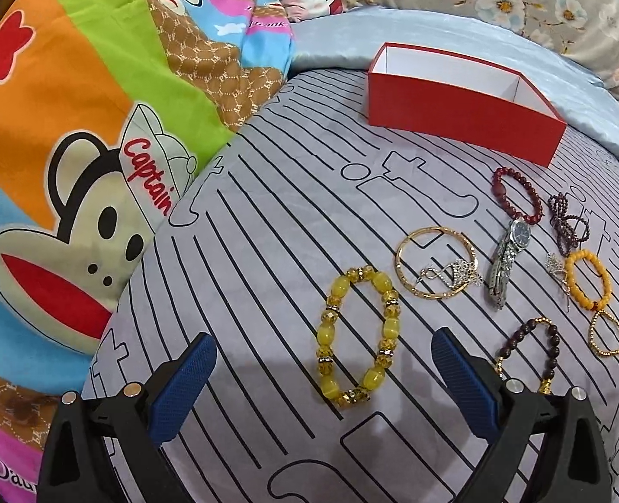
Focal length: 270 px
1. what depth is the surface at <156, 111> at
201 mm
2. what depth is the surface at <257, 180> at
235 mm
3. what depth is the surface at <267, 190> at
226 mm
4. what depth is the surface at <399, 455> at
107 mm
